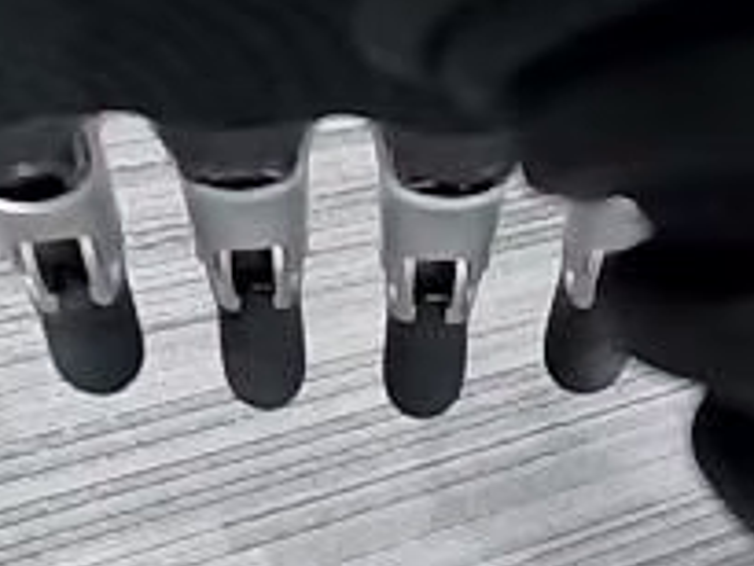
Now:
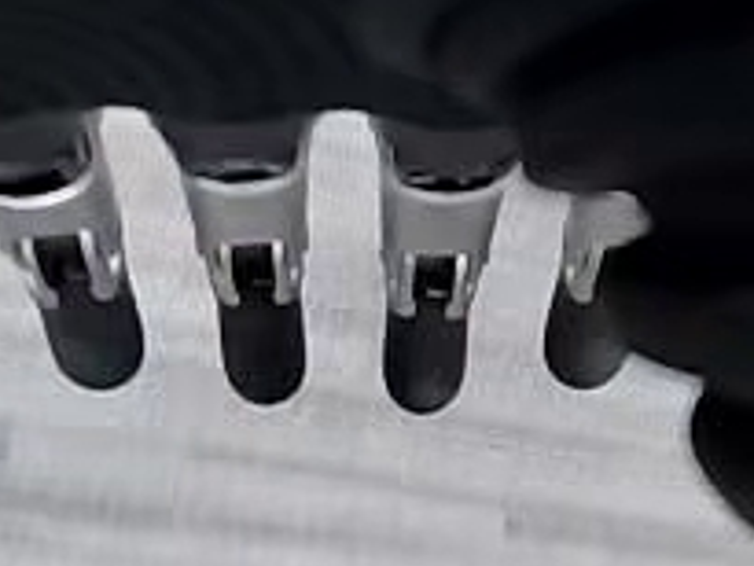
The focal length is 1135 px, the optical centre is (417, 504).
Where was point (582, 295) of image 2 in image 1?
on the gripper
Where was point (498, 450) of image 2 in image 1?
hidden
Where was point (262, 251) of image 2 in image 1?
on the gripper
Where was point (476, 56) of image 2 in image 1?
on the gripper
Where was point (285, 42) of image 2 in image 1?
on the gripper
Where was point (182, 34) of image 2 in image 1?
on the gripper
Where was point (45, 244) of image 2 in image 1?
on the gripper
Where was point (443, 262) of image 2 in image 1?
on the gripper
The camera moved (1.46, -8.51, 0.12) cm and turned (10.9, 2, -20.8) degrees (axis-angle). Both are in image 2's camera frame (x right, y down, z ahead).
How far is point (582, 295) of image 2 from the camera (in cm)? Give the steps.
In image 1: it moves with the camera, so can't triangulate
Depth: about 15.4 cm
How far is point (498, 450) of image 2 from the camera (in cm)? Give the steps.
In image 1: hidden, so can't triangulate
Depth: about 76.2 cm
